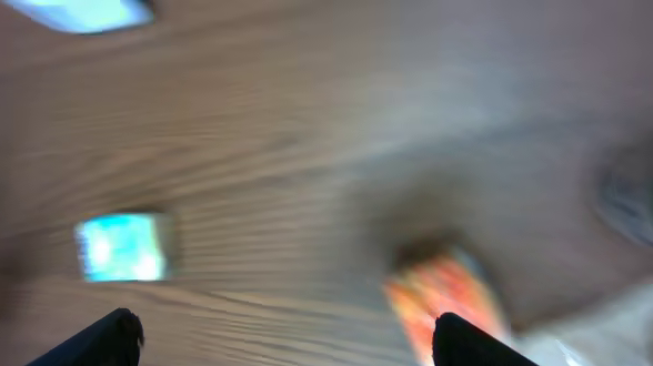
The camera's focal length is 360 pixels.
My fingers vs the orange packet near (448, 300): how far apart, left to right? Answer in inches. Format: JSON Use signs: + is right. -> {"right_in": 3.5}
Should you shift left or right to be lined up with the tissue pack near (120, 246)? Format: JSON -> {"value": "left"}
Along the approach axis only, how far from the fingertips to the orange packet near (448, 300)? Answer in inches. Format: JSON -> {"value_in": 3.6}
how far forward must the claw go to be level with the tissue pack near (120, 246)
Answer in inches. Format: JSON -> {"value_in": 6.7}
